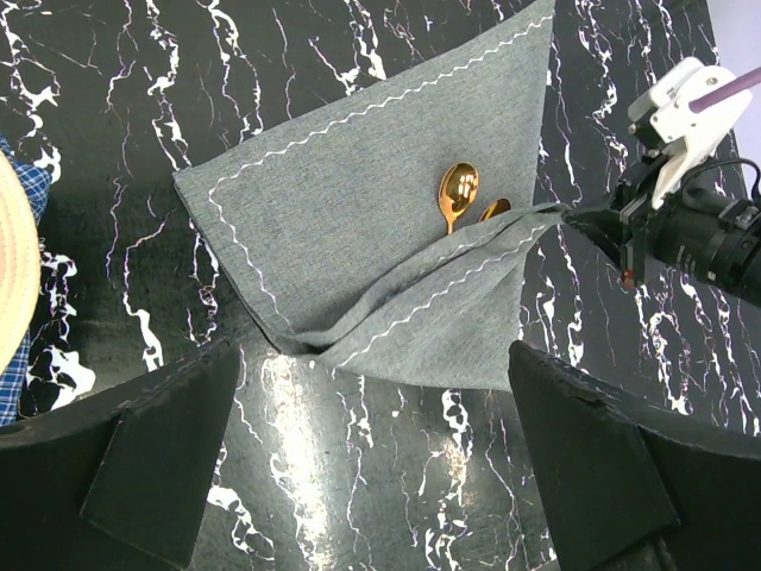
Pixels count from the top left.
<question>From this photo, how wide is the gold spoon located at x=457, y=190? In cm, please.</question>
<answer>3.6 centimeters</answer>
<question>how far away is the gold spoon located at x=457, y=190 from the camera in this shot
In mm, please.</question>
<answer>444 millimeters</answer>
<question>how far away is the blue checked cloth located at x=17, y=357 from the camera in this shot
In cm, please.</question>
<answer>23.2 centimeters</answer>
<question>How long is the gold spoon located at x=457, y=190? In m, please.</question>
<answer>0.051 meters</answer>
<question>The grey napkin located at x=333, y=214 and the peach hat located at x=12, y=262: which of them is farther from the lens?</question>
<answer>the grey napkin</answer>
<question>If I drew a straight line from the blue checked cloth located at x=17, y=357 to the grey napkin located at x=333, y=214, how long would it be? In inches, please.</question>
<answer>9.8 inches</answer>
